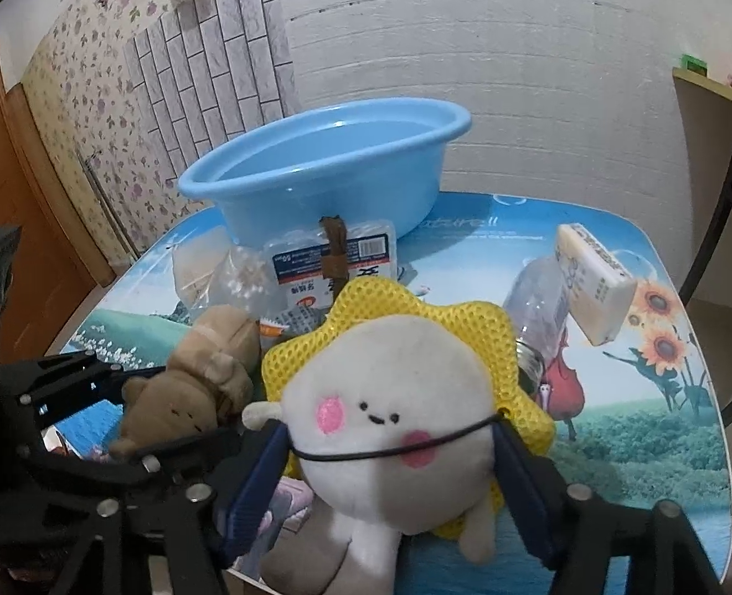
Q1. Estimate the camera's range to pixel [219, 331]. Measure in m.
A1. about 0.171 metres

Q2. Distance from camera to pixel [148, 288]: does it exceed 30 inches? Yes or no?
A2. no

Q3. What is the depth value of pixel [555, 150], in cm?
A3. about 65.0 centimetres

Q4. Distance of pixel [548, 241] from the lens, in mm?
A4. about 251 millimetres

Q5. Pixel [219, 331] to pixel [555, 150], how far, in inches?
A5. about 31.1 inches

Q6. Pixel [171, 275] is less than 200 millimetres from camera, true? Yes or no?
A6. no

